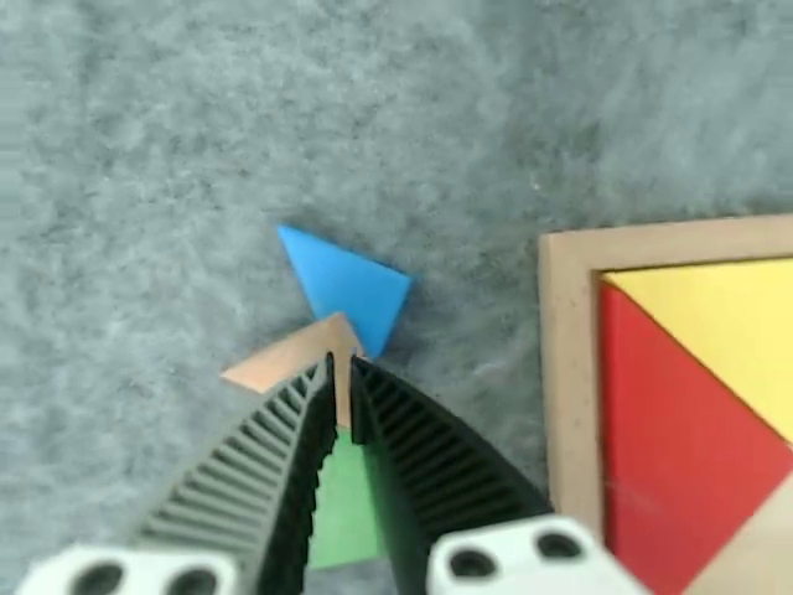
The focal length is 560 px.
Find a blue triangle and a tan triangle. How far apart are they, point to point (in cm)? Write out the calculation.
Blue triangle: pixel (342, 282), depth ≈ 13.3 cm
Tan triangle: pixel (306, 346), depth ≈ 12.8 cm
Difference in the image plane ≈ 1.7 cm
Depth difference = 13.3 − 12.8 = 0.5 cm
Distance = √(difference in the image plane² + depth difference²) = √(1.7² + 0.5²) = 1.8 cm
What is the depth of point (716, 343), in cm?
13.7
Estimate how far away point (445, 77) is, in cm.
13.9
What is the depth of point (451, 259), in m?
0.142
